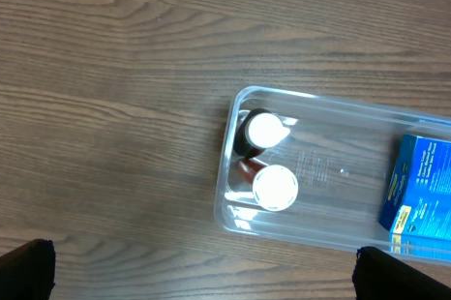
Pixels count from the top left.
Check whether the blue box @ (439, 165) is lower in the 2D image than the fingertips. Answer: no
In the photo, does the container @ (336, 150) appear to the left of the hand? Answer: no
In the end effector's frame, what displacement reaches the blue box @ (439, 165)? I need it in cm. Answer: right 26.0 cm, down 9.7 cm, forward 22.8 cm
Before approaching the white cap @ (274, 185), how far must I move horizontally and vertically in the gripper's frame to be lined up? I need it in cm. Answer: right 5.3 cm, down 5.6 cm
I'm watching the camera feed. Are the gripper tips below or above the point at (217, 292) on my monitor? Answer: above
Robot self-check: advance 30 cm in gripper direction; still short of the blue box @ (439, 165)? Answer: no
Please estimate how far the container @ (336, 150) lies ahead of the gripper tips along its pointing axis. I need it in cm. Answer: 26.9 cm
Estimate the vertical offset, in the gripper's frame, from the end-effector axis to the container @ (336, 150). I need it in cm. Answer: down 9.9 cm
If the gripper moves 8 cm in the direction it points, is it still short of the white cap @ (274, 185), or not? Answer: yes
